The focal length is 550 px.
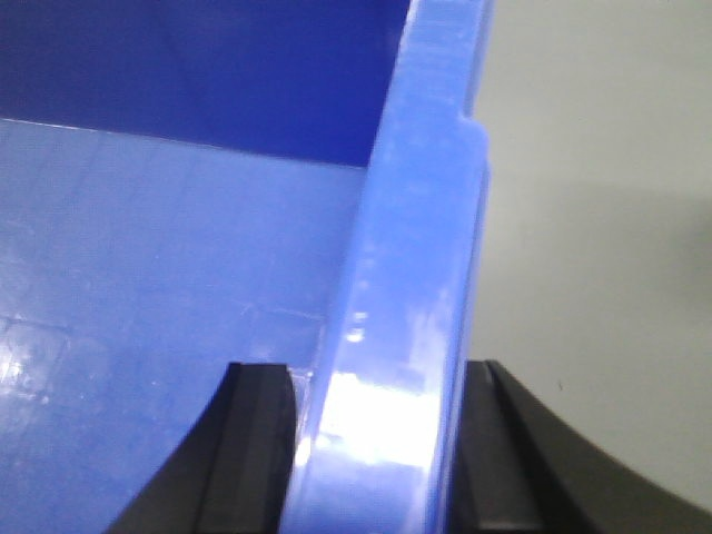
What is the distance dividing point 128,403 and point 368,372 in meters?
0.21

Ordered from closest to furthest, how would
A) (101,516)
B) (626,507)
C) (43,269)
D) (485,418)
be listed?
(626,507) → (485,418) → (101,516) → (43,269)

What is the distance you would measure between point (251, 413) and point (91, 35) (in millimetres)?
224

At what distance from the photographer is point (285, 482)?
88 mm

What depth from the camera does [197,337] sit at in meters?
0.27

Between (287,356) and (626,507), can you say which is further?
(287,356)

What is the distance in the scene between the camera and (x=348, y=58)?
0.23 m

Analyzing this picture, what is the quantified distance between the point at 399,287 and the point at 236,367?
0.04 meters

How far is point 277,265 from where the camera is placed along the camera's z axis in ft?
0.92

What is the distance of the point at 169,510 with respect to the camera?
0.07 metres

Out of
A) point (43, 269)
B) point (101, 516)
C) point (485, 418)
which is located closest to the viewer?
point (485, 418)

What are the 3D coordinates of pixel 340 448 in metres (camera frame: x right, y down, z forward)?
(-0.003, 0.029, 0.080)

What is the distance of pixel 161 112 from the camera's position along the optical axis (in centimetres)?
28.5

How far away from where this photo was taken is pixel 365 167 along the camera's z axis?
30.9 cm

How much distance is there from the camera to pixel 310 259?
0.924ft

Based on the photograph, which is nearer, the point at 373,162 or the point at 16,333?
the point at 373,162

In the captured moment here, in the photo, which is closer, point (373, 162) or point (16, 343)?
point (373, 162)

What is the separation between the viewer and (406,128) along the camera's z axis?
0.375ft

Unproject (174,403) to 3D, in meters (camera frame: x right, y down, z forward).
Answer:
(-0.086, 0.072, 0.258)

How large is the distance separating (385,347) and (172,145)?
10.21 inches

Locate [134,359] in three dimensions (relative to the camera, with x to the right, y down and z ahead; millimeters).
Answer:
(-108, 53, 265)

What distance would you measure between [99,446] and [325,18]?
21.0cm

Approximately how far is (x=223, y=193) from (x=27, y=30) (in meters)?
0.12
